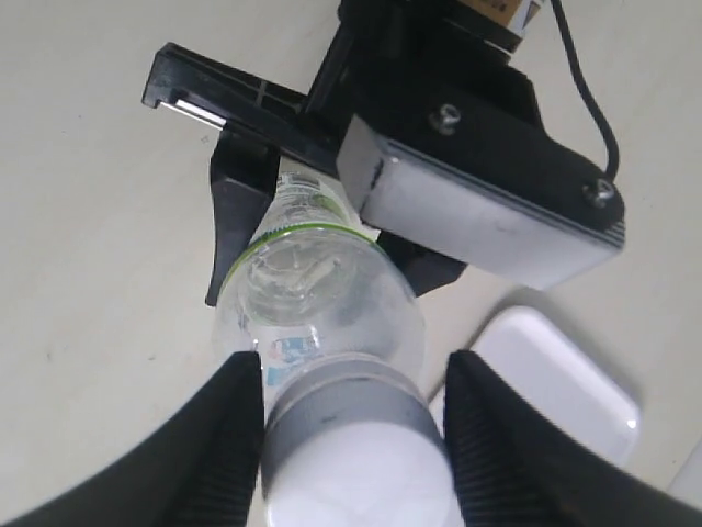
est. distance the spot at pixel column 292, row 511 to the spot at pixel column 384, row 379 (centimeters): 4
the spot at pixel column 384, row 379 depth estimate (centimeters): 10
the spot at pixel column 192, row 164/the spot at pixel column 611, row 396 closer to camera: spot at pixel column 192, row 164
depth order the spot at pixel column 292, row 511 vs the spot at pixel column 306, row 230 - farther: spot at pixel column 306, row 230
